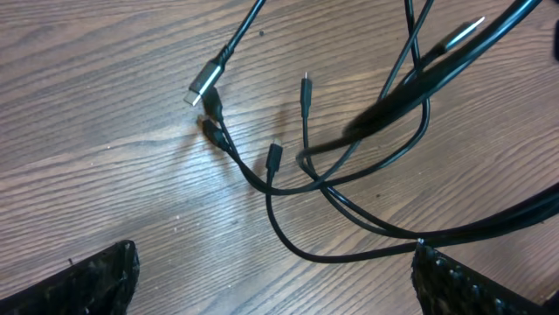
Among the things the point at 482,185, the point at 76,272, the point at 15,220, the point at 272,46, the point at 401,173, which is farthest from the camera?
the point at 482,185

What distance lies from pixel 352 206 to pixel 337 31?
21.4 centimetres

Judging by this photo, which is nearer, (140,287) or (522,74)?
(140,287)

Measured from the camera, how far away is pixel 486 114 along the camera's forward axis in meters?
0.406

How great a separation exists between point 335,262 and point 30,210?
27.9 centimetres

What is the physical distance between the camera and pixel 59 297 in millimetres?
62

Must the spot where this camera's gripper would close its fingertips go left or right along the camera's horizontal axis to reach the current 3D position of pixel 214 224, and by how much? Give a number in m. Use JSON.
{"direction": "left", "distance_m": 0.062}

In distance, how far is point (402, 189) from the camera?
0.340 meters

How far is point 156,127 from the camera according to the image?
0.878 ft

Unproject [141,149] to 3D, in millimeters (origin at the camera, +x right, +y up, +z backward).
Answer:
(-128, 8, -260)

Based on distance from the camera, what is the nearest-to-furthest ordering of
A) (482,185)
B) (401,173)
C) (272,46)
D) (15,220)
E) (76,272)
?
(76,272) → (15,220) → (272,46) → (401,173) → (482,185)

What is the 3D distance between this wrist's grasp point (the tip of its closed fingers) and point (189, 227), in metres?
0.188

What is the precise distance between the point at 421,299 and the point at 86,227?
256 mm

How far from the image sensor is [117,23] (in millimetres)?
273

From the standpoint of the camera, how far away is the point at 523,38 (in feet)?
1.517

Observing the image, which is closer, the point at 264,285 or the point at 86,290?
the point at 86,290

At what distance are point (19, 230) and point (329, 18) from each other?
1.231ft

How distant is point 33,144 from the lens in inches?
9.29

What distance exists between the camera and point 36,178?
0.232 metres

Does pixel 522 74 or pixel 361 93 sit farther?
pixel 522 74

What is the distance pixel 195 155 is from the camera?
274 millimetres

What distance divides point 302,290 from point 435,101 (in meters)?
0.294

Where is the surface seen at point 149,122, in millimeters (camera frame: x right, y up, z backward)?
(-123, 34, -267)

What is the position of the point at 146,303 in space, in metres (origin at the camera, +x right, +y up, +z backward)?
(-0.115, -0.124, -0.241)

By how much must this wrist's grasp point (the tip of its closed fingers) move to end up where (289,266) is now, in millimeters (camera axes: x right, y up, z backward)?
(10, -74, -188)

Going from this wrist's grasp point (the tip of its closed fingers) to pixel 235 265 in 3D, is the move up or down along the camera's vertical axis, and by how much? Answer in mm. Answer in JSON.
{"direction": "down", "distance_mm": 68}

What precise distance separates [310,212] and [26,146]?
0.260 m
